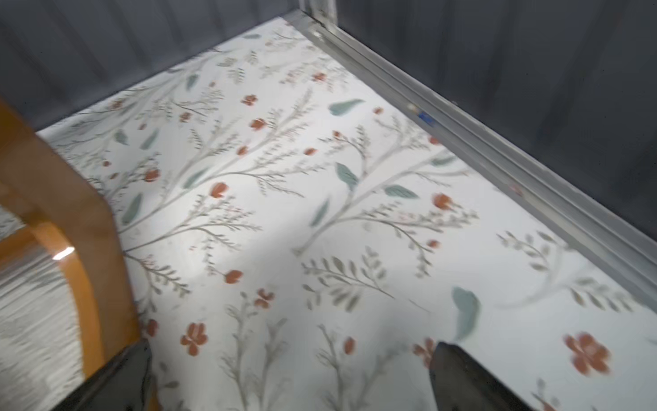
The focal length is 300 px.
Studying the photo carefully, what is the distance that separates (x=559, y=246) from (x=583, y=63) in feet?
0.415

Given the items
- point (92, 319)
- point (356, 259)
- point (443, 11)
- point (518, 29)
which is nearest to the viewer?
point (92, 319)

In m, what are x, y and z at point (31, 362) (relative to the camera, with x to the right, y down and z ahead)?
(-0.186, 0.092, 0.171)

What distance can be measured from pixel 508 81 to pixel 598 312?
0.184m

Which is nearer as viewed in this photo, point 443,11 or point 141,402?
point 141,402

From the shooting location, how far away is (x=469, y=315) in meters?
0.171

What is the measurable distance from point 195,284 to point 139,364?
0.372ft

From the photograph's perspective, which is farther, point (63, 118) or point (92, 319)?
point (63, 118)

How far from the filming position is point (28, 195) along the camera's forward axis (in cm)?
13.7

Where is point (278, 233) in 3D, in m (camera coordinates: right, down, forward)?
(-0.036, 0.018, 0.209)

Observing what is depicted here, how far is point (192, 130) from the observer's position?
0.923 feet

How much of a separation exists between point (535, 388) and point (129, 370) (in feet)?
0.551

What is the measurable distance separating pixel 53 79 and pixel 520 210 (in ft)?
1.693

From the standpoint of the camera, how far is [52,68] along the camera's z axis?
1.093 feet

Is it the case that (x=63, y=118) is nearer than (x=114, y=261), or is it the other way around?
(x=114, y=261)

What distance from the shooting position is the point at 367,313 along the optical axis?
17.5 cm

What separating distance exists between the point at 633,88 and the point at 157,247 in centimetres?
33.1

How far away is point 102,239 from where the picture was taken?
187 mm

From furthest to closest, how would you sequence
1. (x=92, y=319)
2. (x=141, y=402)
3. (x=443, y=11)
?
(x=443, y=11)
(x=92, y=319)
(x=141, y=402)

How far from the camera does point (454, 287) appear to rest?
0.180 m

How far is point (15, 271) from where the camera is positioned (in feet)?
0.667

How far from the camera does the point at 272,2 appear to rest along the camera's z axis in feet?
1.396

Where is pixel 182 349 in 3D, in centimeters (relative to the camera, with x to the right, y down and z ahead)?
(-8.5, 7.7, 16.9)
